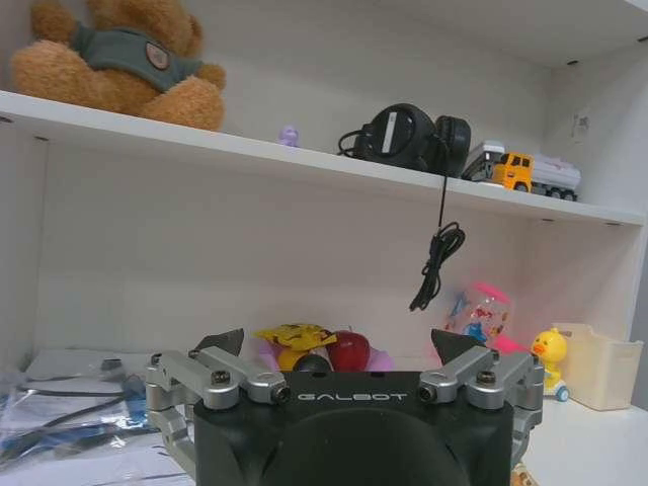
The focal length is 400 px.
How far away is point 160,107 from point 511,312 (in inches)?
34.06

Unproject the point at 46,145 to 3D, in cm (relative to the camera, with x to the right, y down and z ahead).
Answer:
(-38.5, -14.2, 55.3)

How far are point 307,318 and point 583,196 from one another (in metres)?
0.617

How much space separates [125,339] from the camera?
62.5cm

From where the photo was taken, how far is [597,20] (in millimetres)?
685

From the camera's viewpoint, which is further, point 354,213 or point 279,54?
point 354,213

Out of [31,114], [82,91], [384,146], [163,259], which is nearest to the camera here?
[31,114]

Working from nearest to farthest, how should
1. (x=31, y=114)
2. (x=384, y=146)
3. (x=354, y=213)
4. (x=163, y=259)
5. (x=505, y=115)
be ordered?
1. (x=31, y=114)
2. (x=384, y=146)
3. (x=163, y=259)
4. (x=354, y=213)
5. (x=505, y=115)

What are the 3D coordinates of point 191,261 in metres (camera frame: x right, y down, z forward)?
(-0.209, 0.026, 0.649)

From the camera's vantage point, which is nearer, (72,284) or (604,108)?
(72,284)

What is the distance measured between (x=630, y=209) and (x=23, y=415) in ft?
3.141

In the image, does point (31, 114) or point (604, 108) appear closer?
point (31, 114)

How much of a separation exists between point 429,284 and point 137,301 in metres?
0.448

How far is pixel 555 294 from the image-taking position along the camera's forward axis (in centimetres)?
85.1

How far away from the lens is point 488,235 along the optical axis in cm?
87.9

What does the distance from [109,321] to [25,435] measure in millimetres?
258

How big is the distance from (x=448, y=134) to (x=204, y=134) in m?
0.341

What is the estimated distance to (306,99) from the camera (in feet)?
2.270

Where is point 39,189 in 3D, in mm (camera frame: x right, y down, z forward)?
(-387, -78, 543)

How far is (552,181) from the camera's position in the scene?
75.6 centimetres

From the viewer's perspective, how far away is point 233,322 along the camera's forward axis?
2.247 ft

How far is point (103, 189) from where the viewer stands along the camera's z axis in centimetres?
58.9

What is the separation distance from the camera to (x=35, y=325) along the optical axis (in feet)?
1.891
